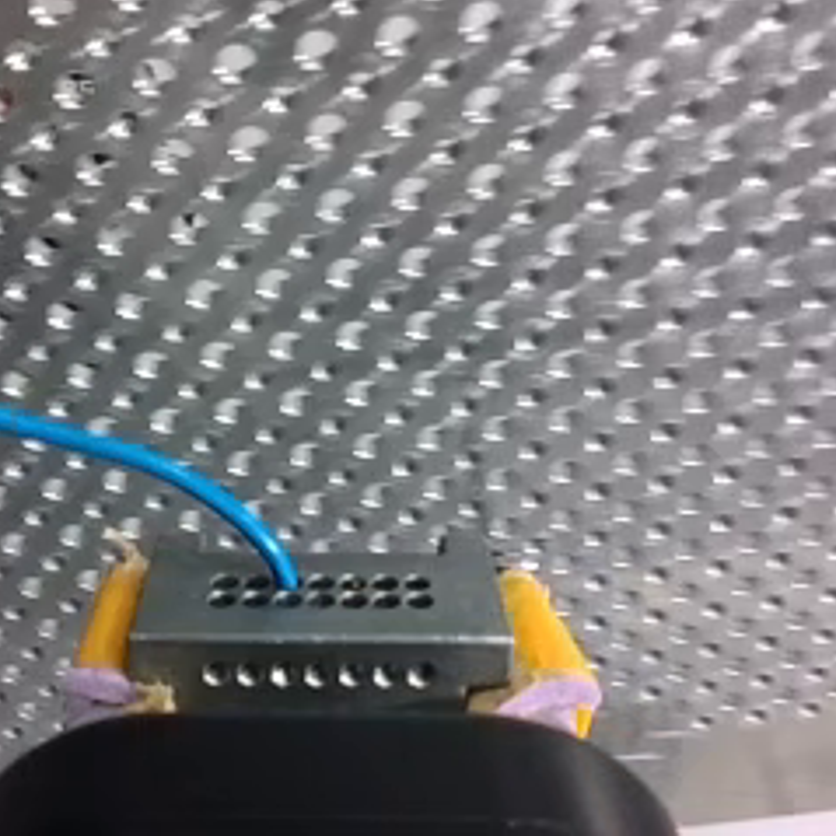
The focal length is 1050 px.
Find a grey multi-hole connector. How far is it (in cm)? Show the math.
Position in the image: (390, 634)
Endpoints: (134, 627), (504, 623)
Span in pixels = sqrt((504 - 134)**2 + (627 - 623)**2) = 370 px
Real span ~ 4.2 cm
Distance = focal length * real span / span in pixels = 1050 * 4.2 / 370 = 11.9 cm
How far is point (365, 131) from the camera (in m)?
0.264
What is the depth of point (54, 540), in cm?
34.2
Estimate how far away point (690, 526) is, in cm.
33.9
